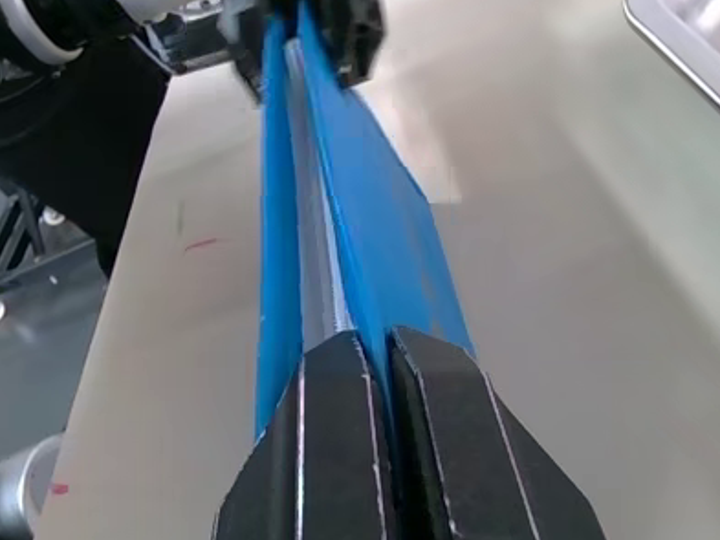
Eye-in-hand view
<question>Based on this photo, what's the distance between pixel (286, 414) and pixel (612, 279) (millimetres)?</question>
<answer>150 mm</answer>
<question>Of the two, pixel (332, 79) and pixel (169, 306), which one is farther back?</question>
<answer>pixel (169, 306)</answer>
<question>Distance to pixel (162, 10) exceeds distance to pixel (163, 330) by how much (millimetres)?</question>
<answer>60 mm</answer>
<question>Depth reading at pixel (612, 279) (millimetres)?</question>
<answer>199 mm</answer>
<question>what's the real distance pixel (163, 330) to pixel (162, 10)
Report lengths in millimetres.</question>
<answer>154 mm</answer>
